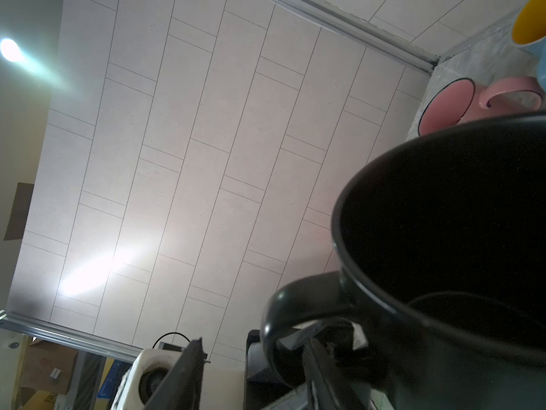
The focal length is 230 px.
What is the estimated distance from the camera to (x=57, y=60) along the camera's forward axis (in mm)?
580

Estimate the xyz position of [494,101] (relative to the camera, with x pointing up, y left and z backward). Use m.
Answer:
(0.128, -0.294, -0.347)

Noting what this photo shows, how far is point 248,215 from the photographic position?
2.240ft

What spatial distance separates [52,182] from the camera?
607mm

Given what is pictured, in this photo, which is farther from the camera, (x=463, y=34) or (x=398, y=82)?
(x=398, y=82)

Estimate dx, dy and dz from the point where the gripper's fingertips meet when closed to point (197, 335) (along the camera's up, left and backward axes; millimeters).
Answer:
(-337, 237, -607)

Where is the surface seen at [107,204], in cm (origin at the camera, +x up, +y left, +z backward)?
(0.0, 48.6, -63.1)

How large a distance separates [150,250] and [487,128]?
2.425 ft

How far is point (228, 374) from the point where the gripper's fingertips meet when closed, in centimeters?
8.9

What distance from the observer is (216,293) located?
0.692 metres

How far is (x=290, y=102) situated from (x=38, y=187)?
0.750 meters

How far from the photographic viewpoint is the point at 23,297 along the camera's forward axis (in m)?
0.617

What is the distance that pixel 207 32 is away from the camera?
61.6 cm

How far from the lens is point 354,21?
631mm

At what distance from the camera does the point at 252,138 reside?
664 millimetres

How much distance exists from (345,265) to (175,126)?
26.57 inches

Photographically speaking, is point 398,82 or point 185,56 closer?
point 185,56

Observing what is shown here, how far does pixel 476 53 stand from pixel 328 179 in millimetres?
375

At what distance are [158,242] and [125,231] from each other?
0.101 meters

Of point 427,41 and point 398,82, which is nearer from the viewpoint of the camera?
point 427,41

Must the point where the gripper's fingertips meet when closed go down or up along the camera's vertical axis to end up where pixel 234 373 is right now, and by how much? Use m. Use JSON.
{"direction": "down", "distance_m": 0.057}

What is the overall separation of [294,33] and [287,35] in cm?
1.8

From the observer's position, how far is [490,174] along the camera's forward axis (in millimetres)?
94

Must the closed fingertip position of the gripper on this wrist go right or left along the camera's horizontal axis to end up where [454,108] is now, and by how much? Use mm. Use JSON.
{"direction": "right", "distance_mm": 292}

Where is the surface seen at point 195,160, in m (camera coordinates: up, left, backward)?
(0.118, 0.226, -0.650)
